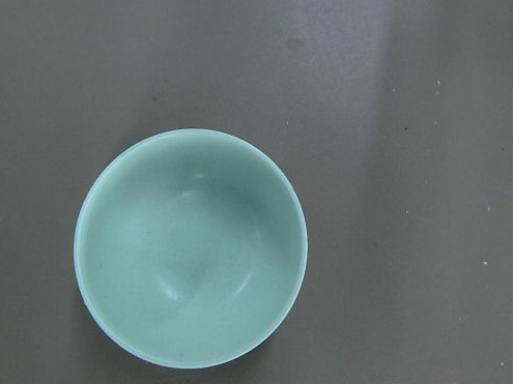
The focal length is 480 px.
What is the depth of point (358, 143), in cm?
34.5
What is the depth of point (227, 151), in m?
0.300
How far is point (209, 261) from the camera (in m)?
0.324
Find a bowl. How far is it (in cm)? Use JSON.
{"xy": [191, 234], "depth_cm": 32.7}
